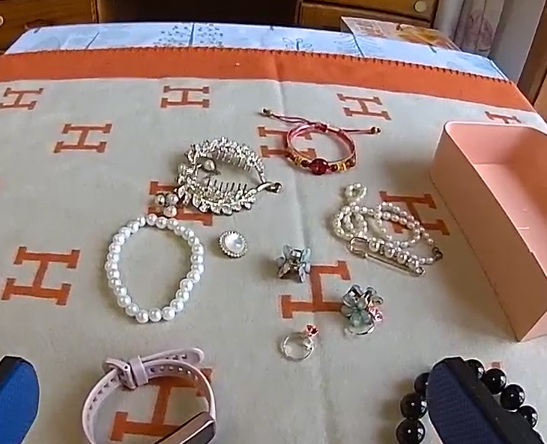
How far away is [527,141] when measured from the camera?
0.377 m

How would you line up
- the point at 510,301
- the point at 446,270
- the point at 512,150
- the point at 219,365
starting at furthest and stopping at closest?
the point at 512,150
the point at 446,270
the point at 510,301
the point at 219,365

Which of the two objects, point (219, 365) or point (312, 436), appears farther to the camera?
point (219, 365)

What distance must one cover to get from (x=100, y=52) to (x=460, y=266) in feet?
1.431

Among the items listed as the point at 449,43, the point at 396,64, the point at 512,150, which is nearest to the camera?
the point at 512,150

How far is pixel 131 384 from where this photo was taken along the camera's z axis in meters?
0.217

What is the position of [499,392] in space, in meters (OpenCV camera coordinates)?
(0.132, 0.096, 0.230)

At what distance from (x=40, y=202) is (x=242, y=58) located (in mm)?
282

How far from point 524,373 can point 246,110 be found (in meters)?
0.315

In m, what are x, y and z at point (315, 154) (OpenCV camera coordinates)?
(0.034, -0.055, 0.374)

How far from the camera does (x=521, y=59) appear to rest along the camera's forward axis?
2.916ft

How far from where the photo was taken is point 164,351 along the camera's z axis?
22.0 cm

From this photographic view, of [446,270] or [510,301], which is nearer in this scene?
[510,301]

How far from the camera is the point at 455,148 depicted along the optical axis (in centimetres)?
32.9

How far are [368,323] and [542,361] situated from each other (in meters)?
0.124

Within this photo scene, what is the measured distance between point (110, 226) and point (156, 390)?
12.4cm

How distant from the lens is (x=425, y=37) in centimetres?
88.4

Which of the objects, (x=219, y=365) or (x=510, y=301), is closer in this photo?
(x=219, y=365)

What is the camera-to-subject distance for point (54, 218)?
0.298 metres

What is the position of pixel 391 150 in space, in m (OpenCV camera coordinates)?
(0.104, -0.062, 0.391)

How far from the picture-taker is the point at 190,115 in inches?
15.70

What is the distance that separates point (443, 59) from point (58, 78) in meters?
0.478

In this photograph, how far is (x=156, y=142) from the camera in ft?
1.206
